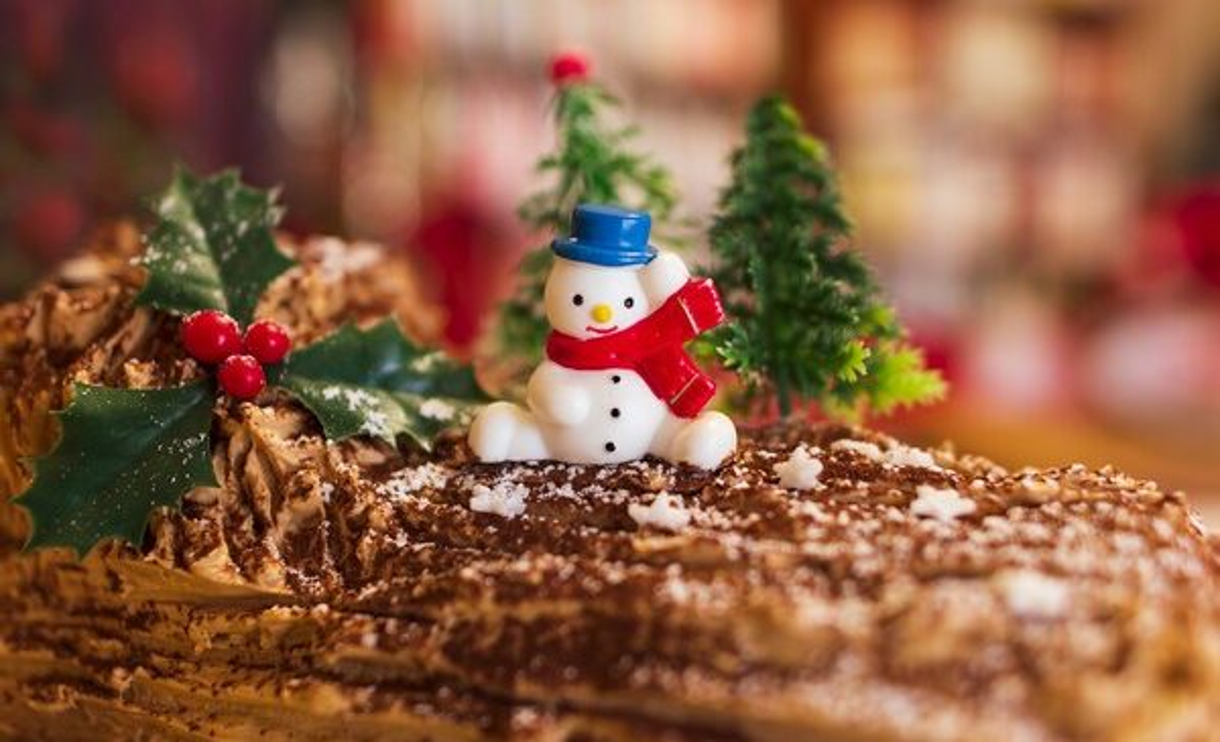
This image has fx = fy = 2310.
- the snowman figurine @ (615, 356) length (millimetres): 36
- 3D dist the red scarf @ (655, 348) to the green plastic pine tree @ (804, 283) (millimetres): 41
